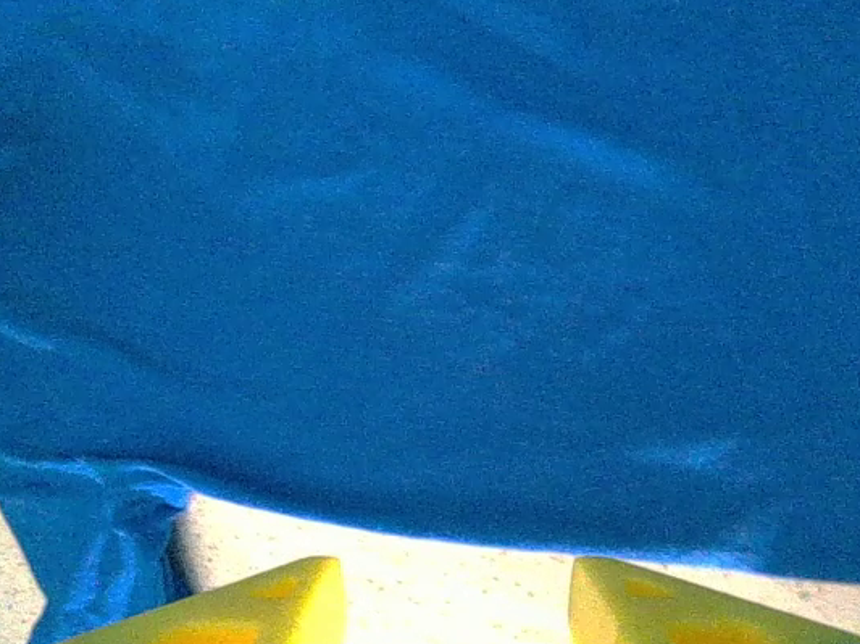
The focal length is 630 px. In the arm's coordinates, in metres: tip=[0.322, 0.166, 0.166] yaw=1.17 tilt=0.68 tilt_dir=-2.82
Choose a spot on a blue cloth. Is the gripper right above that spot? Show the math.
Blue cloth: at (546, 252)
Where the gripper would land: (656, 458)
Error right in the picture ~ -0.040 m
Error up in the picture ~ 0.079 m
Picture right, in the arm's axes = (cos(yaw), sin(yaw)) = (cos(1.17), sin(1.17)) = (0.390, 0.921)
Picture up, in the arm's axes = (-sin(yaw), cos(yaw)) = (-0.921, 0.390)
Move = error right * picture right + error up * picture up = -0.040 * (0.390, 0.921) + 0.079 * (-0.921, 0.390) = (-0.088, -0.006) m
New position = tip + move = (0.322, 0.166) + (-0.088, -0.006) = (0.234, 0.160) m
Length of the move = sqrt((-0.088)**2 + (-0.006)**2) = 0.088 m
Lined up (within 0.02 m)? 0.088 >= 0.02, so no
